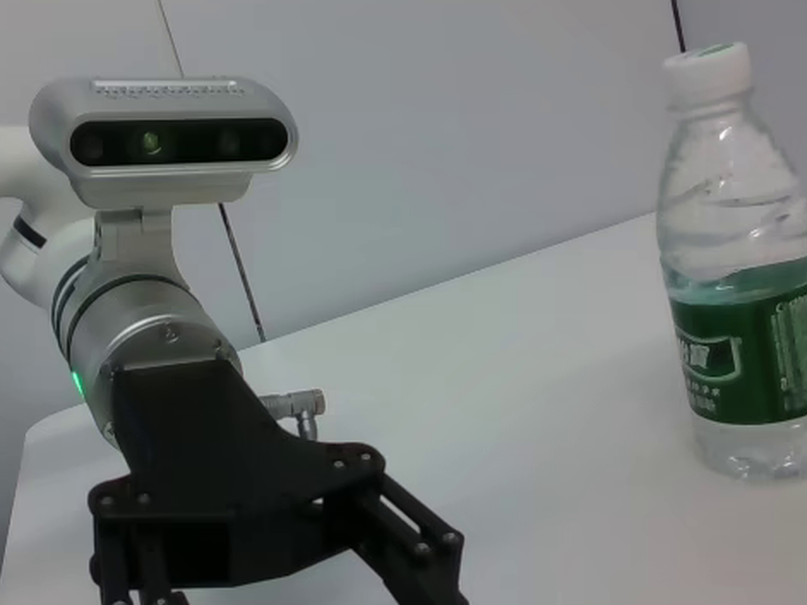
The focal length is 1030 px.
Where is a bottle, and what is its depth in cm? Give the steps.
Pixel: (744, 290)
Opposite edges: (709, 48), (773, 479)
Size in the image = √((773 - 709)² + (479 - 48)²) = 436 px
True size ≈ 17.8 cm
Depth = focal length × true size / size in the image = 1030 × 17.8 / 436 = 42.1 cm
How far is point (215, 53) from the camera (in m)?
0.796
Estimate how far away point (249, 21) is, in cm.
79.4
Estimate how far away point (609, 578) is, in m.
0.407
